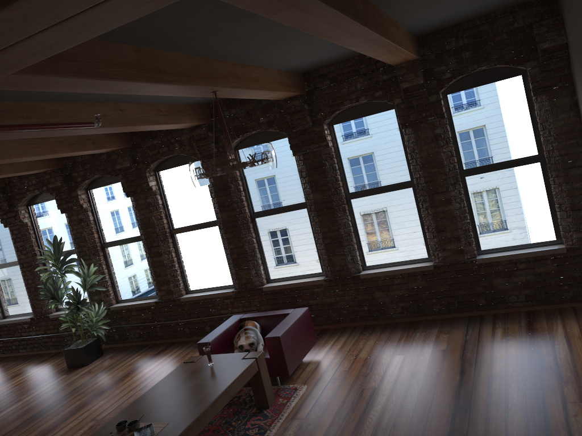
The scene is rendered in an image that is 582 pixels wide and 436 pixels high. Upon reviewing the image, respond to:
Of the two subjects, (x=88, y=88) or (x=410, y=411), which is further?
(x=410, y=411)

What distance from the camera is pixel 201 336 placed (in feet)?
25.5

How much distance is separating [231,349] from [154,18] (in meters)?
4.10

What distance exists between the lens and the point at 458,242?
19.8ft

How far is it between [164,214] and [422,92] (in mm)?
4310

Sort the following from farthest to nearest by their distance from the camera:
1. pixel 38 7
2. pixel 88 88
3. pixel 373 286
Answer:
pixel 373 286 > pixel 88 88 > pixel 38 7

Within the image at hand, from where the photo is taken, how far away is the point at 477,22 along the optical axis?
5.55m

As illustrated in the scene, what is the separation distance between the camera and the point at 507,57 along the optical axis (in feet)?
18.0

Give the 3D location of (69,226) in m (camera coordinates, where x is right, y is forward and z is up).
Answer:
(-3.78, 8.56, -0.54)

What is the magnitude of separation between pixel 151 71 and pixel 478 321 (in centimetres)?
457

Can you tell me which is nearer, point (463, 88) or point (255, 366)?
point (255, 366)

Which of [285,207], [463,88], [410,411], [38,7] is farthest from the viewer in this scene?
[285,207]

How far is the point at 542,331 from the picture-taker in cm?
523

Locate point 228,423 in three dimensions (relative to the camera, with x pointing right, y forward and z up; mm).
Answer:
(-608, 4871, -2218)

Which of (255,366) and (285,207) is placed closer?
(255,366)

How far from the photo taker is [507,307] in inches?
234

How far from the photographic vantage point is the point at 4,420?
6.42 metres

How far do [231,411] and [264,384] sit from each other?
1.63ft

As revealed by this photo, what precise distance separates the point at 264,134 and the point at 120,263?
3.46 m

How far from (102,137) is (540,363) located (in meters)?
6.03

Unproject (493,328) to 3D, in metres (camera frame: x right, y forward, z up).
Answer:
(2.25, 5.60, -1.49)

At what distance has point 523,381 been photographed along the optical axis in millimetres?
4378

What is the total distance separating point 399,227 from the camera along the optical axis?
21.2ft
